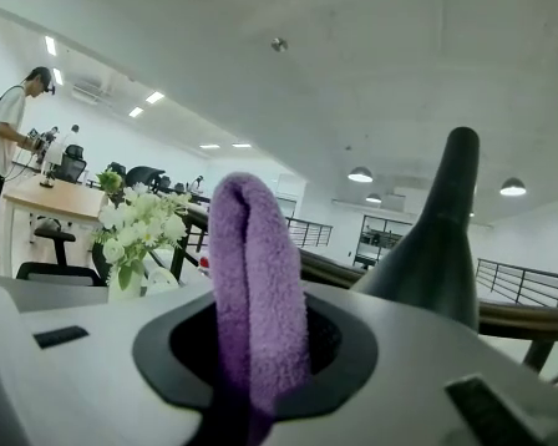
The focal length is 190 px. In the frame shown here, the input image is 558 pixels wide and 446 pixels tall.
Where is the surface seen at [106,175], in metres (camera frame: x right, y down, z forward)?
(-1.219, -0.285, 0.984)

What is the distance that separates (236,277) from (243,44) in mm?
3025

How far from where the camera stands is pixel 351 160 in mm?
4483

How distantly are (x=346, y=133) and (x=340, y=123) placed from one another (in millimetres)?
335

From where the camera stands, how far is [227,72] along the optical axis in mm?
2081

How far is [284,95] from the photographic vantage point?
109.31 inches

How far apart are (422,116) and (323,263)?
373.2 cm

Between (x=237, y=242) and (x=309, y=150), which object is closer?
(x=237, y=242)

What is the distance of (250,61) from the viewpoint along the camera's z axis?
2075mm

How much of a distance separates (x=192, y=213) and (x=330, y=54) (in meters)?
2.709

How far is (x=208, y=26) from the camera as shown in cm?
143.0

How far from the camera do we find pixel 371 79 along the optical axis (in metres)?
2.158

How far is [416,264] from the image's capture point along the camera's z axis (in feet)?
0.416

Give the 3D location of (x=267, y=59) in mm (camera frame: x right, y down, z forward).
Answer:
(-126, -2377, 2095)

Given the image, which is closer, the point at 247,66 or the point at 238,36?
the point at 238,36

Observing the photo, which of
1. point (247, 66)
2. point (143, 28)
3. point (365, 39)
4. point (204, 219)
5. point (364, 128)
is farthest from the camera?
point (364, 128)

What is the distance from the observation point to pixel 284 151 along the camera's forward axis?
3.969 metres

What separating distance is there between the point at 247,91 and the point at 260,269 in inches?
126.88

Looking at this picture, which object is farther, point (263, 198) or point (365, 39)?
point (365, 39)

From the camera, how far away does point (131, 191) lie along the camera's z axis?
289 millimetres

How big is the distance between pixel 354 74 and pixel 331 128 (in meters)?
1.363

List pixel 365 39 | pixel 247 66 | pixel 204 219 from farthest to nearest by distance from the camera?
pixel 247 66, pixel 365 39, pixel 204 219

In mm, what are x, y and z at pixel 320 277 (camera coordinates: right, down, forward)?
(113, 149, 516)
